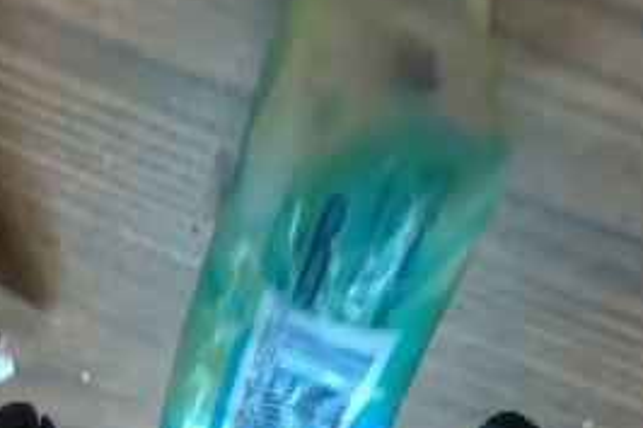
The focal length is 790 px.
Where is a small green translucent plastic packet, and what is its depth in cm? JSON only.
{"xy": [371, 172], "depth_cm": 7.9}
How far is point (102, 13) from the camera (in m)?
0.135
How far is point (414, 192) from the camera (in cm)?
7.9
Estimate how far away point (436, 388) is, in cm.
15.7
